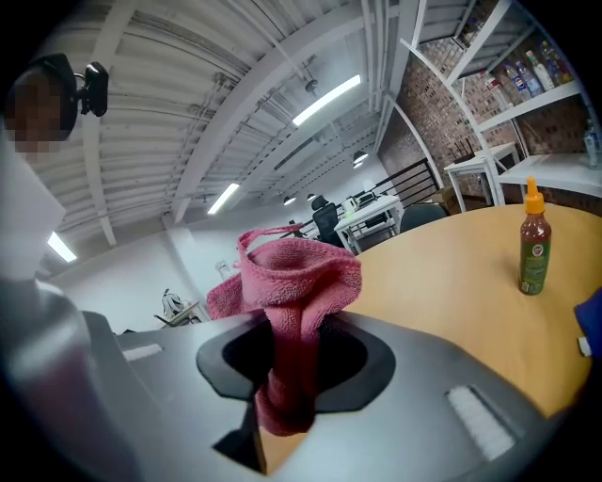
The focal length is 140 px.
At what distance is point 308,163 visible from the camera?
456.3 centimetres

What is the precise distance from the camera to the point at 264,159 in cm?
331.7

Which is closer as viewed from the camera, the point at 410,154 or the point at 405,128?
the point at 405,128

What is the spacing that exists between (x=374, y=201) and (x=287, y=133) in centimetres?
245.3

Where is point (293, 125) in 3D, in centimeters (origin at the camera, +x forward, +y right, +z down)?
(261.7, -14.6, -242.8)

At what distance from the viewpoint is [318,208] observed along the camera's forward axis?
2.33 meters

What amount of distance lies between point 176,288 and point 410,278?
4.01m

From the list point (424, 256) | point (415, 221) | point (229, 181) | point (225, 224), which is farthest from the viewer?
point (225, 224)

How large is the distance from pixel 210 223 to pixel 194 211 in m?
0.60

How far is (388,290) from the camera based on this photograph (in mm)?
336

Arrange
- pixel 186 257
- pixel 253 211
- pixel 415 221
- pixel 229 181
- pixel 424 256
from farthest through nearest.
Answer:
1. pixel 253 211
2. pixel 229 181
3. pixel 186 257
4. pixel 415 221
5. pixel 424 256

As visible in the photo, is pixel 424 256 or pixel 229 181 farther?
pixel 229 181

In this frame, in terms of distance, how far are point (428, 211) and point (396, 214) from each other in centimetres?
143.4

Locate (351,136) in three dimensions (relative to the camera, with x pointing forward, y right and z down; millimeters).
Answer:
(3755, 1614, -3180)

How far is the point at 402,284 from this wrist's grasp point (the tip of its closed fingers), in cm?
35.7

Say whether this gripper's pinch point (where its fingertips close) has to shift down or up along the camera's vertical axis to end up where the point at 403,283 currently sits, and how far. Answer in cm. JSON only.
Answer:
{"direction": "down", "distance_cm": 7.0}

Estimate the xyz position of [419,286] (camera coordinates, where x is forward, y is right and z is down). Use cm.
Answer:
(27.1, 28.8, 11.8)

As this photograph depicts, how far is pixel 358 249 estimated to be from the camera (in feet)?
7.18

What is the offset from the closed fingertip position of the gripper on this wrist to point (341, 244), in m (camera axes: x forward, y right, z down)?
(2.014, 0.651, 0.049)

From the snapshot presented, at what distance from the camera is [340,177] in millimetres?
4914

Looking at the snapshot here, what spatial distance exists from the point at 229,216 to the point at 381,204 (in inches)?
180.96

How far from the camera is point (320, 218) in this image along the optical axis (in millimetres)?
2301

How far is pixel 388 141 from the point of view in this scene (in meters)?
3.67

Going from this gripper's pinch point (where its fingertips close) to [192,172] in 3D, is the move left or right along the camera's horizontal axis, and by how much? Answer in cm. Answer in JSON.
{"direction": "left", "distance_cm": 185.6}

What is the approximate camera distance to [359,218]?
150.0 cm

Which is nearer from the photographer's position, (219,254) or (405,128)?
(405,128)

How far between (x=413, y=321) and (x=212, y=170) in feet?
11.72
